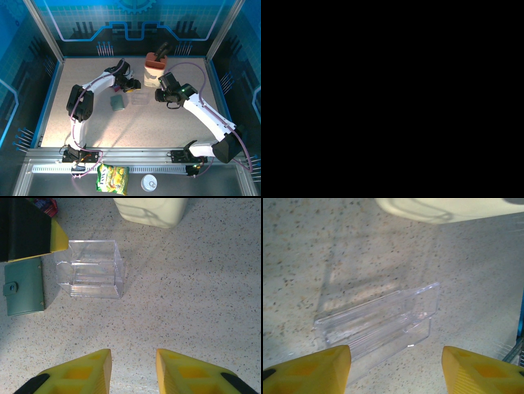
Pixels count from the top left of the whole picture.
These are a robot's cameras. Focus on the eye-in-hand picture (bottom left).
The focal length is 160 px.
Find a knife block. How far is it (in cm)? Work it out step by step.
Pixel: (148, 212)
Opposite edges: (119, 213), (183, 213)
Apparent span = 183 - 119 = 64 px
True span ≈ 11.0 cm
Depth = focal length × true span / apparent span = 160 × 11.0 / 64 = 27.5 cm
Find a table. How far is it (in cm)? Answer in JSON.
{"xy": [195, 300], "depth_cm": 26.9}
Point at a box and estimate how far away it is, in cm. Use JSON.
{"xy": [91, 273], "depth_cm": 30.5}
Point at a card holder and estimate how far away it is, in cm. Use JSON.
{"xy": [24, 289], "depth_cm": 30.2}
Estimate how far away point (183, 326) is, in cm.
26.9
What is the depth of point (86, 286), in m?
0.28
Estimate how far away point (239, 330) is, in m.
0.25
